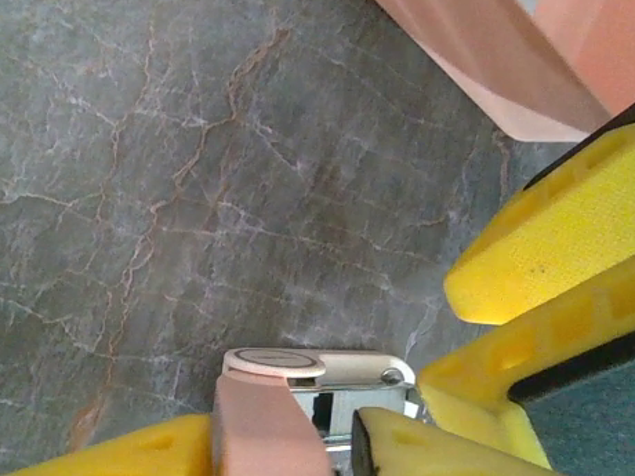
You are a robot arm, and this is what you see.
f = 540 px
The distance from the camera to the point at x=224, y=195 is 14 cm.
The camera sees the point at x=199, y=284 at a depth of 14 cm.
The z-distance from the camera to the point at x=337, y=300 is 16 cm.
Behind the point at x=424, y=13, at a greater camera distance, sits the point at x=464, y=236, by 3 cm.
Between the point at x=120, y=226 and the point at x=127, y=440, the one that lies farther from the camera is the point at x=120, y=226.
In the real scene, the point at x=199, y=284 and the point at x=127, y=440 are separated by 7 cm, point to point.
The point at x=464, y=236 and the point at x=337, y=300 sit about 5 cm from each other.
